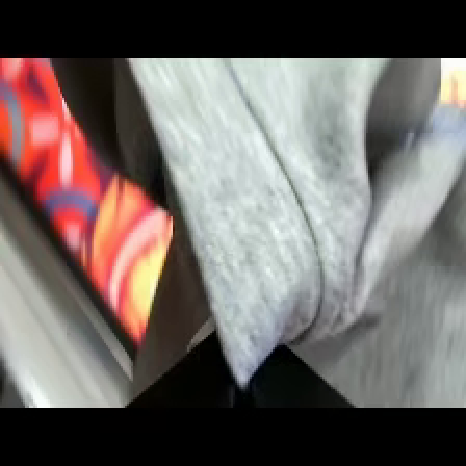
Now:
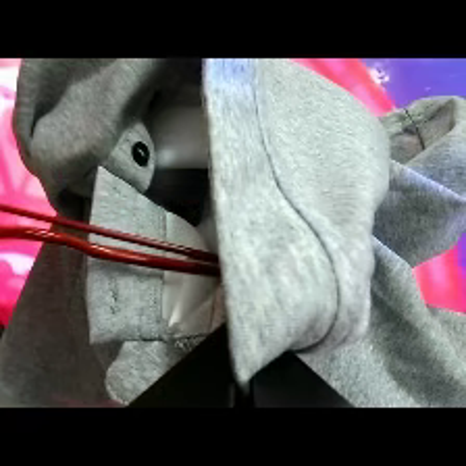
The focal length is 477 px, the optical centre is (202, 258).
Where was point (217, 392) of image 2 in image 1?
on the gripper
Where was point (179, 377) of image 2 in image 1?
on the gripper
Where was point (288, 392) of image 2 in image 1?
on the gripper
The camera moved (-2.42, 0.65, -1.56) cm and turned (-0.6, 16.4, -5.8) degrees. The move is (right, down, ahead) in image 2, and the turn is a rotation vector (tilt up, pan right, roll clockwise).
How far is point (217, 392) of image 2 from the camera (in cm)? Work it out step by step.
In image 1: it moves with the camera, so can't triangulate
Depth by eye: about 11.2 cm
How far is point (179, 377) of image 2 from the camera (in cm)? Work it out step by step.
In image 1: it moves with the camera, so can't triangulate
Depth by eye: about 11.7 cm
